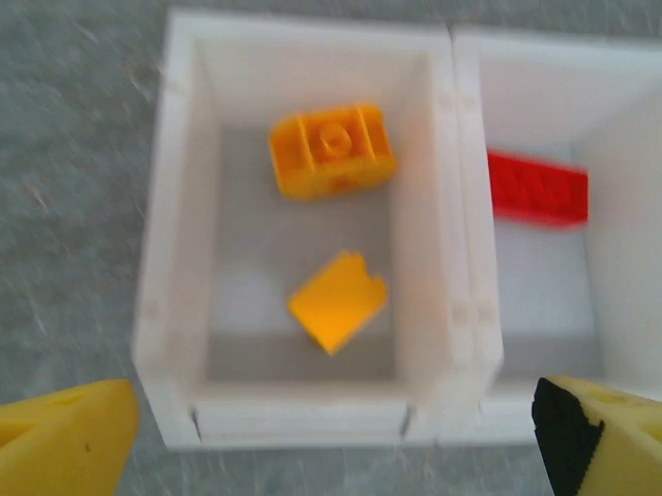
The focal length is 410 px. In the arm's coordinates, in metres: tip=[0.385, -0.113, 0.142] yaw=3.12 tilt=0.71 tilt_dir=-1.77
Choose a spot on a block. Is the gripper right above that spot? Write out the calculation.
Block: at (341, 299)
Where the gripper would land: (299, 373)
Offset right in the image ≈ 0.018 m
Offset up in the image ≈ 0.035 m
Image right, in the arm's axes = (cos(yaw), sin(yaw)) = (cos(3.12), sin(3.12)) = (-1.000, 0.022)
Image up, in the arm's axes = (-sin(yaw), cos(yaw)) = (-0.022, -1.000)
Move = offset right × image right + offset up × image up = 0.018 × (-1.000, 0.022) + 0.035 × (-0.022, -1.000) = (-0.019, -0.035) m
Goal = tip + move = (0.385, -0.113) + (-0.019, -0.035) = (0.366, -0.148) m
Length of the move = √((-0.019)² + (-0.035)²) = 0.040 m
Lined up (within 0.02 m)? 0.040 ≥ 0.02, so no
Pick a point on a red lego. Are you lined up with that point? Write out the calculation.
Red lego: at (539, 191)
Where the gripper would land: (299, 373)
Offset right in the image ≈ 0.131 m
Offset up in the image ≈ 0.095 m
Image right, in the arm's axes = (cos(yaw), sin(yaw)) = (cos(3.12), sin(3.12)) = (-1.000, 0.022)
Image up, in the arm's axes = (-sin(yaw), cos(yaw)) = (-0.022, -1.000)
Move = offset right × image right + offset up × image up = 0.131 × (-1.000, 0.022) + 0.095 × (-0.022, -1.000) = (-0.133, -0.092) m
Goal = tip + move = (0.385, -0.113) + (-0.133, -0.092) = (0.252, -0.205) m
Length of the move = √((-0.133)² + (-0.092)²) = 0.162 m
Lined up (within 0.02 m)? 0.162 ≥ 0.02, so no
